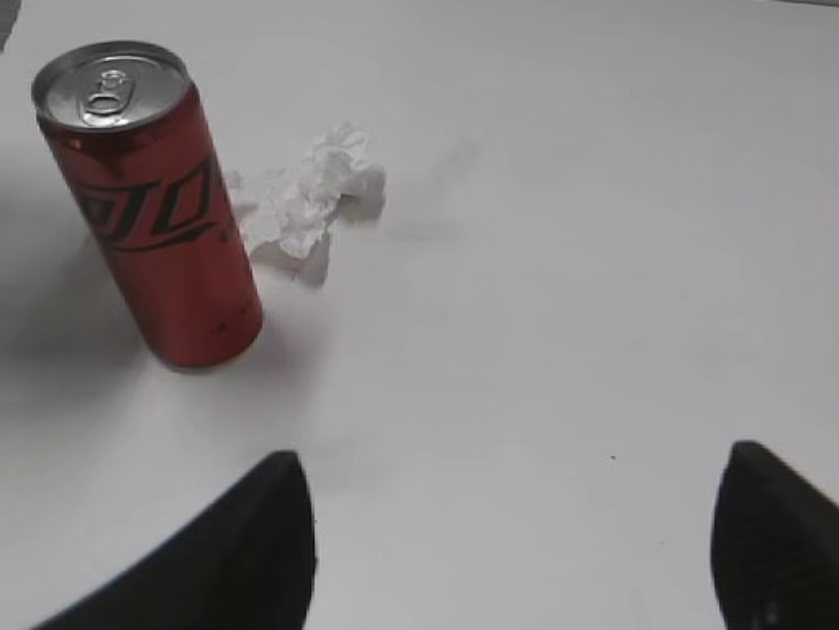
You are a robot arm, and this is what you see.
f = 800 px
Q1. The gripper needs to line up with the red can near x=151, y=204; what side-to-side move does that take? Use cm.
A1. left by 13.4

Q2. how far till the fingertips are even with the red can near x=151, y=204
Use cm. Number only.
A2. 20.2

